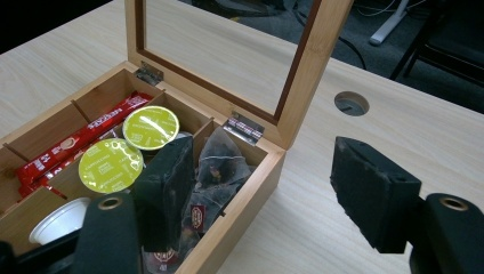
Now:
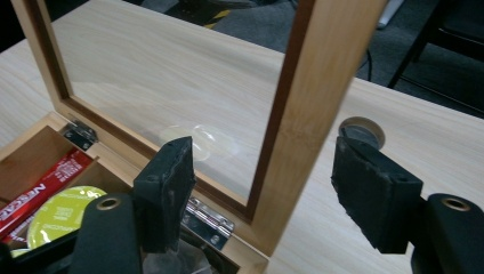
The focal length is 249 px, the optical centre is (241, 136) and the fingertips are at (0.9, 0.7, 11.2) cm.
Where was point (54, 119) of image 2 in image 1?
[128, 65]
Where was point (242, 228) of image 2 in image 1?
[270, 130]
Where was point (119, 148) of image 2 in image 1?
[181, 85]
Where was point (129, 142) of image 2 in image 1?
[190, 77]
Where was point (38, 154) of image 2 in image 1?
[114, 90]
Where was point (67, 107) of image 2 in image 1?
[142, 56]
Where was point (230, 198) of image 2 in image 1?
[263, 110]
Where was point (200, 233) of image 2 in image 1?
[240, 136]
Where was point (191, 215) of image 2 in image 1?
[233, 126]
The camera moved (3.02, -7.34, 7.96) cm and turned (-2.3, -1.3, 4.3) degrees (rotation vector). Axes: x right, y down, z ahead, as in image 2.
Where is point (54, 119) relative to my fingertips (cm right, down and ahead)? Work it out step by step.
Same point in image 1: (128, 65)
Lens distortion: small
Without the rotation = (128, 65) rotated by (2.3, 1.3, -4.3) degrees = (128, 63)
Shift in x = 128 - 54 = 74 px
Pixels from centre = 128 - 241 = -113 px
Depth = (focal length * move right - pixels from centre * move ahead) / shift = (249 * 3.02 - (-113) * 7.96) / 74 = (751.98 - (-899.48)) / 74 = 1651.46 / 74 = 22.3 cm
Right of the camera: about -17.0 cm
Down from the camera: about -1.6 cm
Offset = (right, down, depth) - fingertips = (-17.0, -1.6, 22.3) - (0.9, 0.7, 11.2) = (-17.9, -2.3, 11.1) cm
If I closed now, would that point be between the fingertips? no
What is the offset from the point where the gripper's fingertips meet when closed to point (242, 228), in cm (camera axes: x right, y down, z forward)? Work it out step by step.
Same point in image 1: (270, 130)
Lens distortion: small
Without the rotation = (270, 130) rotated by (2.3, 1.3, -4.3) degrees = (275, 118)
Shift in y = 118 - 228 = -110 px
Pixels from centre = 118 - 136 = -18 px
Depth = (focal length * move down - pixels from centre * move ahead) / shift = (249 * (-7.34) - (-18) * 7.96) / (-110) = (-1827.66 - (-143.28)) / (-110) = -1684.38 / (-110) = 15.3 cm
Right of the camera = (x - centre x) * depth / focal length = (242 - 241) * 15.3 / 249 = 0.1 cm
Down from the camera = (y - centre y) * depth / focal length = (228 - 136) * 15.3 / 249 = 5.7 cm
Offset = (right, down, depth) - fingertips = (0.1, 5.7, 15.3) - (0.9, 0.7, 11.2) = (-0.8, 5.0, 4.1) cm
If I closed now, would that point be between the fingertips? no
